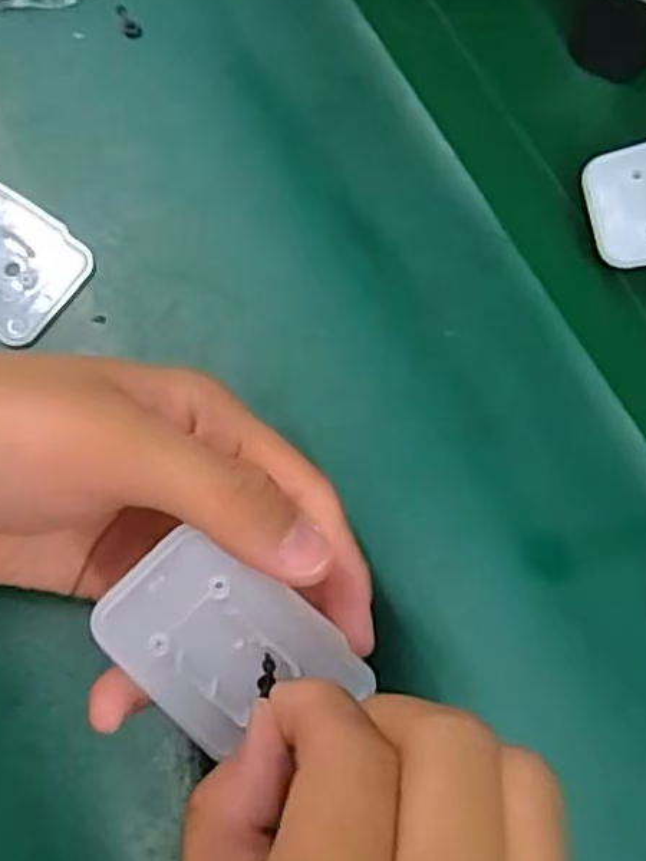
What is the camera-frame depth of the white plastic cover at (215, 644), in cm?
21.8
